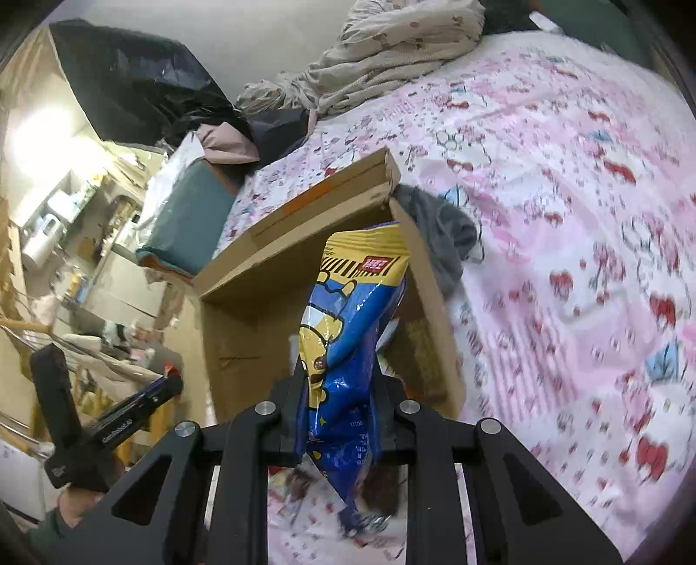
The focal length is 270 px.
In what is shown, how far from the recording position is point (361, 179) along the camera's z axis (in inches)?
14.47

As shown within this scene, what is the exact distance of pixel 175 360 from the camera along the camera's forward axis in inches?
61.40

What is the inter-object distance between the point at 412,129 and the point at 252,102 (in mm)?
754

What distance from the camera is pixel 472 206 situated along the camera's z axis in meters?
0.31

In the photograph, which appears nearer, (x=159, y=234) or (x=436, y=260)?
(x=436, y=260)

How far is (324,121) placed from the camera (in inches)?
31.74

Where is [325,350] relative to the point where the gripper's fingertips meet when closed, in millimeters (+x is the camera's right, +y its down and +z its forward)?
(-5, -15, -36)

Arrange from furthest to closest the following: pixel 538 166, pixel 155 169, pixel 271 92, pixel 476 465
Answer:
pixel 155 169, pixel 271 92, pixel 538 166, pixel 476 465

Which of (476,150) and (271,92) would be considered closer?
(476,150)

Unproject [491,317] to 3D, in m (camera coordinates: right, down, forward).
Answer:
(0.162, 0.030, 0.248)

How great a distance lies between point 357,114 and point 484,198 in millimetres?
573

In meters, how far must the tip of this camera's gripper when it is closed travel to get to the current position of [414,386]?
0.16

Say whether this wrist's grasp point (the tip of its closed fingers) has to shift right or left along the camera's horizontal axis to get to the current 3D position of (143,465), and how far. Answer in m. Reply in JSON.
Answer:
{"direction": "left", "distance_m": 0.054}

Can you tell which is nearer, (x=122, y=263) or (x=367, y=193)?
(x=367, y=193)

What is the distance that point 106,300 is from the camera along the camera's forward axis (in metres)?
1.79

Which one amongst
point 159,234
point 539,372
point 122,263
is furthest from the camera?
point 122,263

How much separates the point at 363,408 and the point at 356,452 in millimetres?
19

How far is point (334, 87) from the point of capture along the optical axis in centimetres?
75.7

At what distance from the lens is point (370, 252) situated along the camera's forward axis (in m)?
0.11

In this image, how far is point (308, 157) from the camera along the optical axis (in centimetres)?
70.4

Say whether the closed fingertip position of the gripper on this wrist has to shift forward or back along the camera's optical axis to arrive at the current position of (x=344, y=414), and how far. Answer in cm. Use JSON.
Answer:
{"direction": "back", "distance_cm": 3.8}

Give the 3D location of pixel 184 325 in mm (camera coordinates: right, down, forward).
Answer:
(-1180, 283, 1820)

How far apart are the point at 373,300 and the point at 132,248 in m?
3.01

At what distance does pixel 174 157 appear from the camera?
33.46 inches

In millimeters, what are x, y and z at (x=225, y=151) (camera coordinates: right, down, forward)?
(-410, -503, 829)

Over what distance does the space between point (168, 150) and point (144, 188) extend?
6.839ft

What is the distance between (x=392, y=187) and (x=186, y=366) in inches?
70.32
